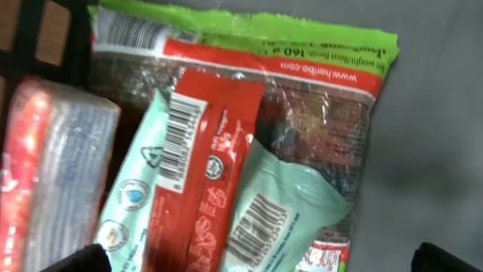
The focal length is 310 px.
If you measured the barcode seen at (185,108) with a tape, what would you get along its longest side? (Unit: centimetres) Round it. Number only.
3
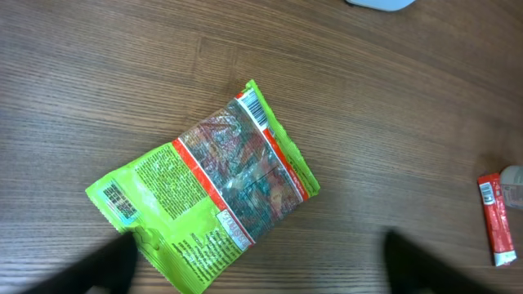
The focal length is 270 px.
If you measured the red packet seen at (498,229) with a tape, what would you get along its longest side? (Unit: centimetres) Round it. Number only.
14
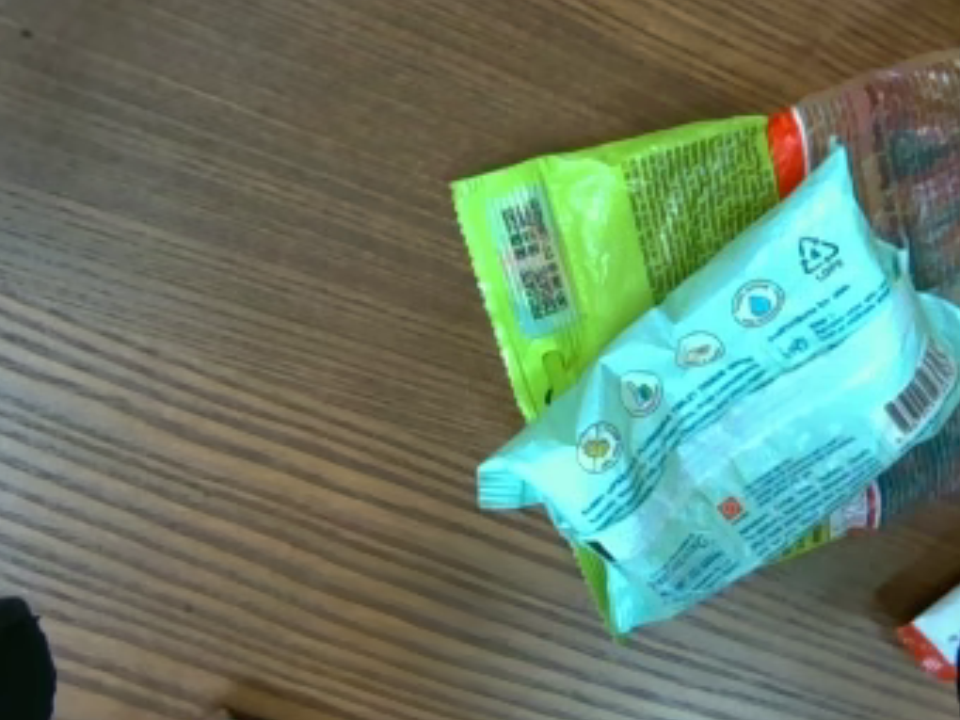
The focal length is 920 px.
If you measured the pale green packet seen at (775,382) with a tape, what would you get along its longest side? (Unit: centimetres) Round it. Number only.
11
